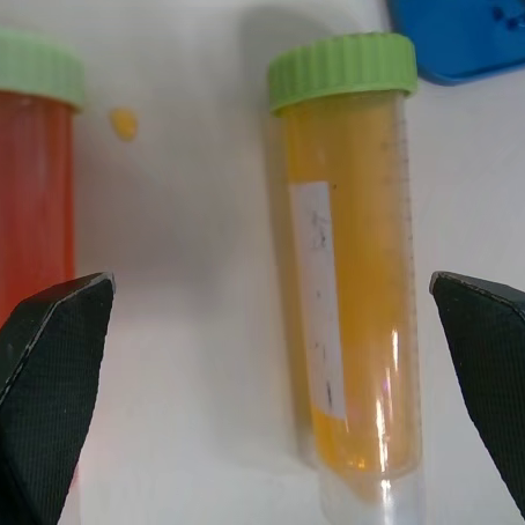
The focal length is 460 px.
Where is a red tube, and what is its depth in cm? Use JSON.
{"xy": [5, 212], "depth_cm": 10.0}
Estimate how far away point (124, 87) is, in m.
0.122
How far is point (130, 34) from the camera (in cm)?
12.1
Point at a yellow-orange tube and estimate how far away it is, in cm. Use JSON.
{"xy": [355, 282], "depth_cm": 11.0}
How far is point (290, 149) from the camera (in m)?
0.114
